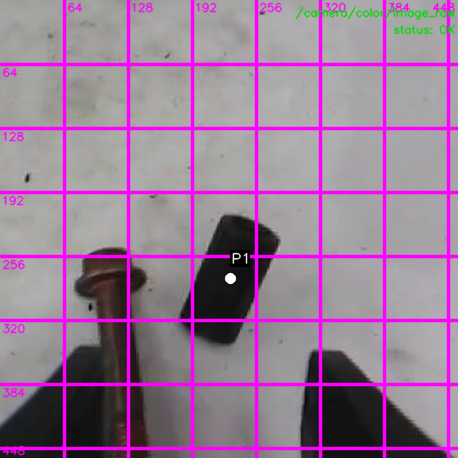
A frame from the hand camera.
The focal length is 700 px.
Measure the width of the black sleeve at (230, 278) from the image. 1.8 cm
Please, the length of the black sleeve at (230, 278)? 3.8 cm
